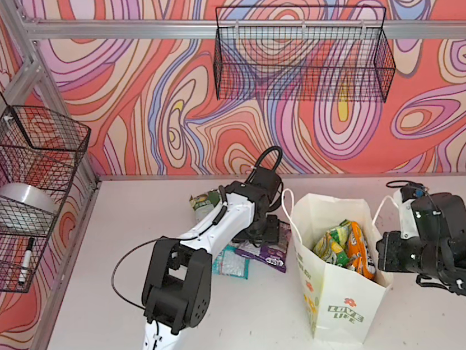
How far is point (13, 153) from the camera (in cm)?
76.6
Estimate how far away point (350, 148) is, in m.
1.22
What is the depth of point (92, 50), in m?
0.97
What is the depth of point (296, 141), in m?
1.20
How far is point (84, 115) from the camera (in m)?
1.10
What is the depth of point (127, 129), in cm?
114.7
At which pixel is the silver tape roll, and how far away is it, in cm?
(28, 198), 74.8 cm
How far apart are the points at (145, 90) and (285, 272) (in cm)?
58.8
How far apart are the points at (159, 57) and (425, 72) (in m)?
0.66
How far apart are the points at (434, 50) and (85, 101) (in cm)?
89.4
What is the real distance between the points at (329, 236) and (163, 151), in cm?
59.7
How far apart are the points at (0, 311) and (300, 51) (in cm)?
88.2
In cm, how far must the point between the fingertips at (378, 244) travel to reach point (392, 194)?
10.8
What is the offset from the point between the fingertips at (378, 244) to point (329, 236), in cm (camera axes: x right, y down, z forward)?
-7.7, -1.0, 10.1
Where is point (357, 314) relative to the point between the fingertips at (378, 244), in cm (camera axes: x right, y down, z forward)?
-3.1, 14.1, 3.8
